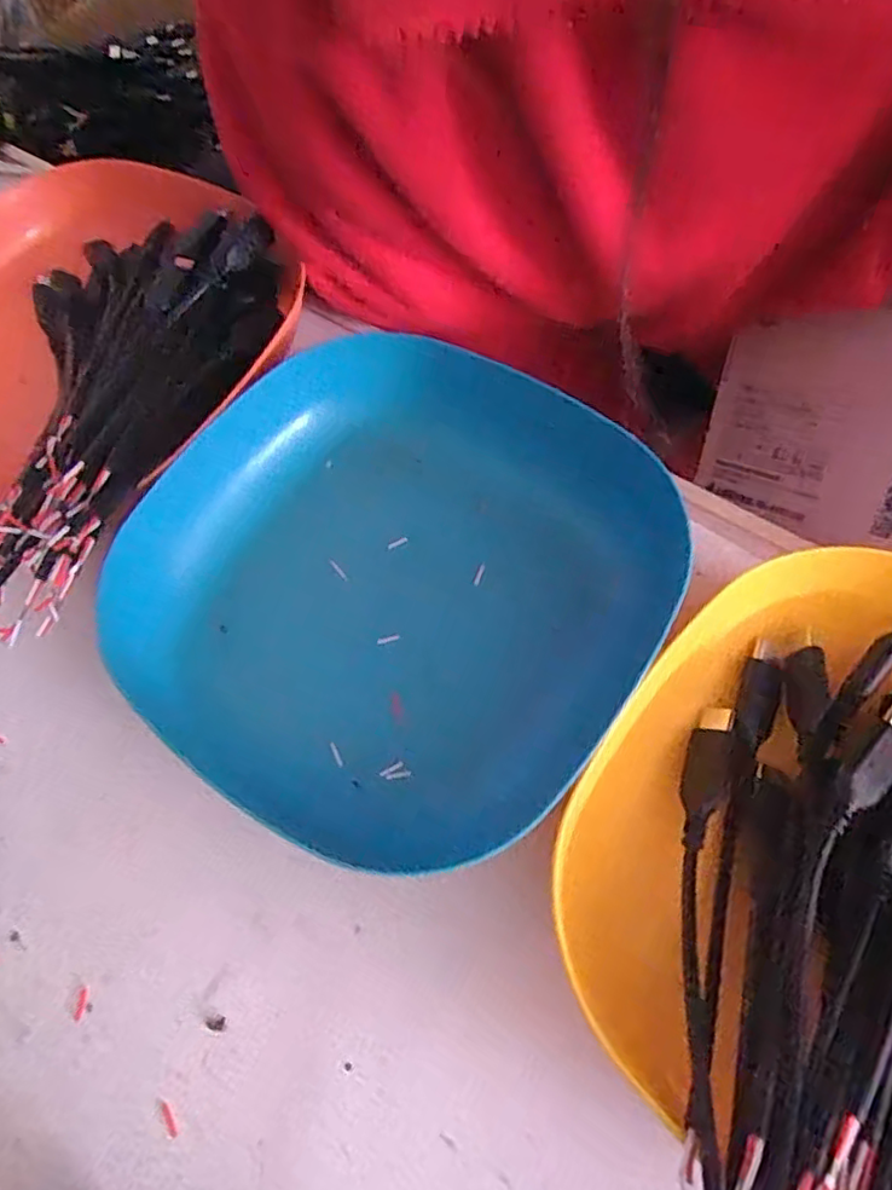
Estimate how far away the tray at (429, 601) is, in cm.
19.9
